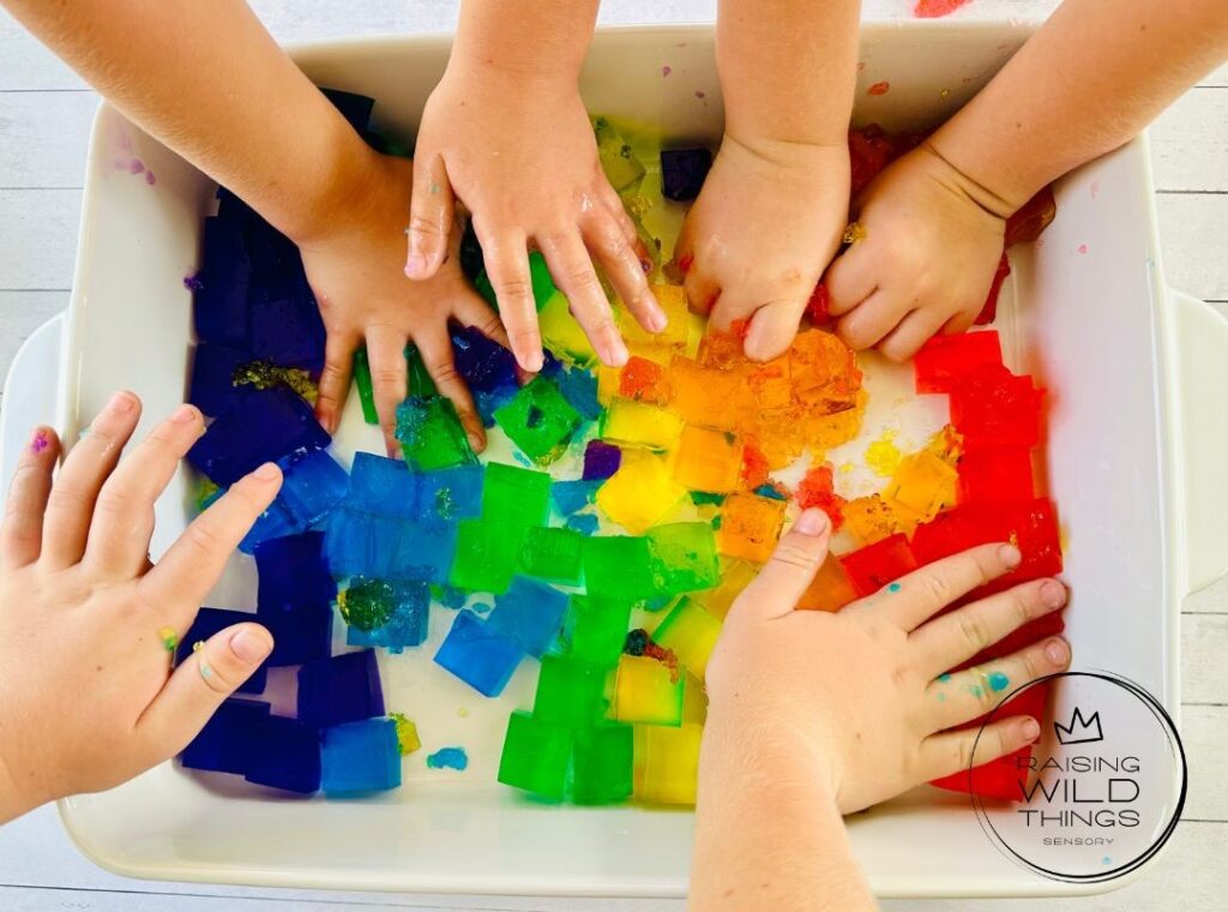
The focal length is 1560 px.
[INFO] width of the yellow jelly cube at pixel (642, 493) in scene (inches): 1.0
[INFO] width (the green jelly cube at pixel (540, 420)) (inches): 0.9
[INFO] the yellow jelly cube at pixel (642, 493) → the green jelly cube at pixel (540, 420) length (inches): 1.7
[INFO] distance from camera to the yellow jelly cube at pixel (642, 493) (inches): 20.6
